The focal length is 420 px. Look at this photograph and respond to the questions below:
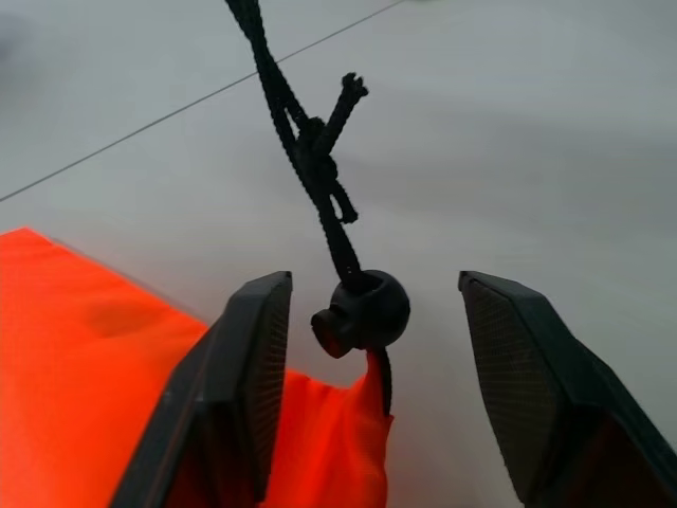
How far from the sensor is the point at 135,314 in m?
0.159

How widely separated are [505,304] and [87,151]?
0.262m

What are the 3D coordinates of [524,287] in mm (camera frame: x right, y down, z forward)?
(38, 6, 84)

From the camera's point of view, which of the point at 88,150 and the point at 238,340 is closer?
the point at 238,340

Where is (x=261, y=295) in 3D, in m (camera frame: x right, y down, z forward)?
(-0.015, 0.008, 0.082)

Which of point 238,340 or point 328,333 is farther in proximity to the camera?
point 328,333

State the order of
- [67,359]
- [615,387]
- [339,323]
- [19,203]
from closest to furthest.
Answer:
[615,387] → [339,323] → [67,359] → [19,203]

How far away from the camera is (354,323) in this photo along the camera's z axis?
9.9 centimetres

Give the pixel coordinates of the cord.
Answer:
[308,147]

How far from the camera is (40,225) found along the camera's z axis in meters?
0.209

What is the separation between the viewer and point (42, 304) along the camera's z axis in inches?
6.29

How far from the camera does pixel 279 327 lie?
94 millimetres

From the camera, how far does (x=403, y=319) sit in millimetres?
103

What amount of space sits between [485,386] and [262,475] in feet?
0.160

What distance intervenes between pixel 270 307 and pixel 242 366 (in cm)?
1.9

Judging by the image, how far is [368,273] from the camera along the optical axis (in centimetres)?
10.4

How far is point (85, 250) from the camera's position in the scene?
7.71 inches
